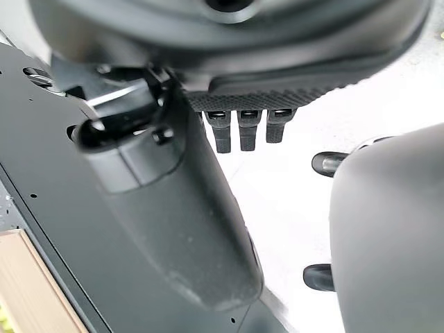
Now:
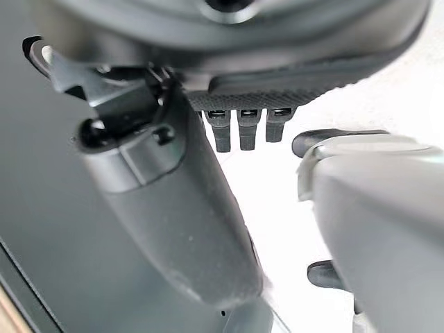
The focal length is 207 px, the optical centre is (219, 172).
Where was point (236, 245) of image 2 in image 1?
on the gripper
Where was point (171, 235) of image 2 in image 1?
on the gripper
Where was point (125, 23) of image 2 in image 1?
on the gripper
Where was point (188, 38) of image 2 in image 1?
on the gripper
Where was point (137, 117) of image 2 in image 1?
on the gripper
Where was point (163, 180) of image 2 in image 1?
on the gripper
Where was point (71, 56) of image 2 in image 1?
on the gripper
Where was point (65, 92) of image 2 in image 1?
on the gripper
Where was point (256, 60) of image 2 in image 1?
on the gripper
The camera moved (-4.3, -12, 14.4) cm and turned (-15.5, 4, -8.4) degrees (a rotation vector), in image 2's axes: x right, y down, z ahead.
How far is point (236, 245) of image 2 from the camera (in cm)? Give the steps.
Same point in image 1: it moves with the camera, so can't triangulate
Depth by eye ~ 7.5 cm
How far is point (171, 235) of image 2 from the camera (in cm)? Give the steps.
Same point in image 1: it moves with the camera, so can't triangulate
Depth by eye ~ 6.2 cm
